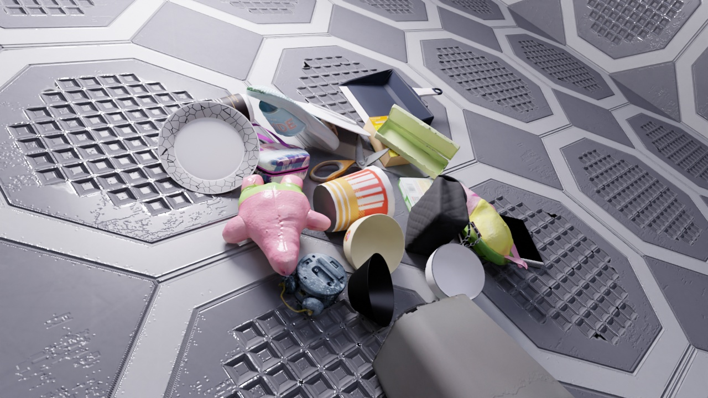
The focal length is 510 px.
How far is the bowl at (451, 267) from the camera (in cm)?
96.5
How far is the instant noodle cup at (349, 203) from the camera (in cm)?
99.5
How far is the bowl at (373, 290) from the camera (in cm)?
86.4
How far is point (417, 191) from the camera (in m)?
1.15
